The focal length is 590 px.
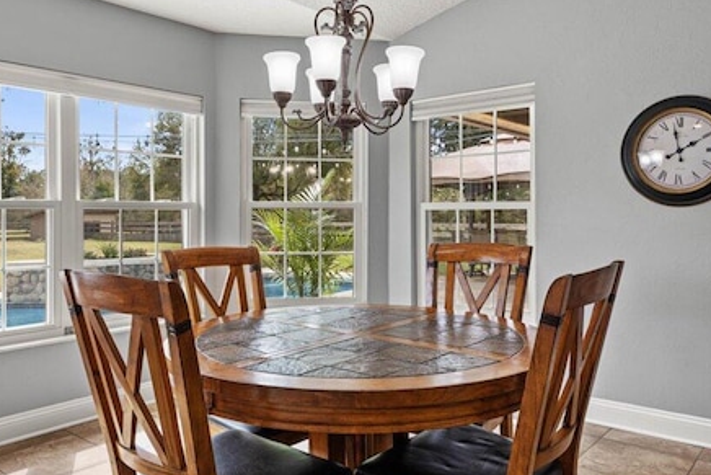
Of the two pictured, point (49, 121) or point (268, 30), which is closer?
point (49, 121)

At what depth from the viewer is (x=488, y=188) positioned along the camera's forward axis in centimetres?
391

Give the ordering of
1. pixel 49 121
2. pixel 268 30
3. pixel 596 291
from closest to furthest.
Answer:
pixel 596 291 → pixel 49 121 → pixel 268 30

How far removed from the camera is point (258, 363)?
165 cm

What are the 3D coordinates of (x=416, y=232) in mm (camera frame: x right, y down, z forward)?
(435, -38, 4218)

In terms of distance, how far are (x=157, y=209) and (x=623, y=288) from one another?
2.86 m

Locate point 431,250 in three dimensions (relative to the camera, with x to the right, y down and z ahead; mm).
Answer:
(372, 62, 2910)

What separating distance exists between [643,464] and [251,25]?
3.41 meters

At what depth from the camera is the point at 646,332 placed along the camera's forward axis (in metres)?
3.29

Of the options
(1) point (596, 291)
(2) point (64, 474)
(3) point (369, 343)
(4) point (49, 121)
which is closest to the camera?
(1) point (596, 291)

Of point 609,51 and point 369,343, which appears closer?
point 369,343

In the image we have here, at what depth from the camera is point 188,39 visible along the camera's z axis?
3.88m

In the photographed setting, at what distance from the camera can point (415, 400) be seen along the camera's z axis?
4.69 feet

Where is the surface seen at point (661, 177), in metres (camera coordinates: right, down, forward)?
(1.64, -0.33, 3.18)

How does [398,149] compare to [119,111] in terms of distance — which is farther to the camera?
[398,149]

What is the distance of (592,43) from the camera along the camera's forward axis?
337 cm

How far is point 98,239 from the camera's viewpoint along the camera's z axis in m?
3.47

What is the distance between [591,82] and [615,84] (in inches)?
5.3

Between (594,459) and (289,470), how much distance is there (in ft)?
6.33

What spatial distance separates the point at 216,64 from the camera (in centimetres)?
406

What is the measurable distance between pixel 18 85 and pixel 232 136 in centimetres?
138

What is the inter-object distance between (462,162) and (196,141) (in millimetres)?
1841

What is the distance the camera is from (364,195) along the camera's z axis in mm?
4279
